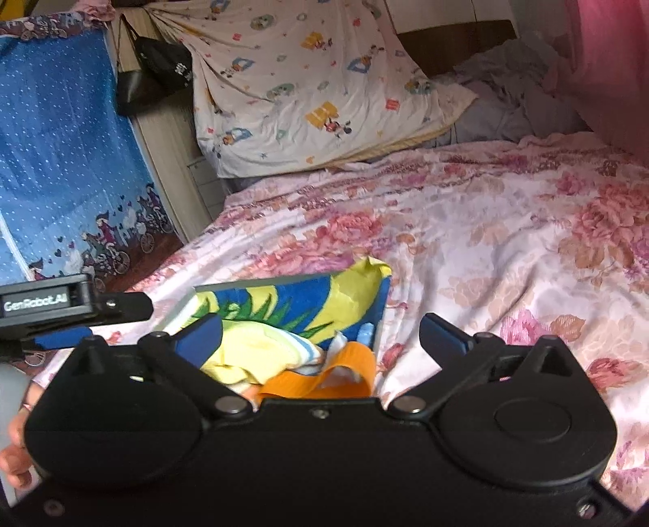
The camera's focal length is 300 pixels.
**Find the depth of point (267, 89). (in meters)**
1.286 meters.

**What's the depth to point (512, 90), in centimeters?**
98.5 centimeters.

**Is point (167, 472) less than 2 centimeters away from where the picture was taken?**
No.

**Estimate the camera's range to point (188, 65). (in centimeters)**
121.8 centimeters.

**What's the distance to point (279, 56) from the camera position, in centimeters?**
125.8 centimeters.

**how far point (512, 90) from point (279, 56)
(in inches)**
44.2 inches.

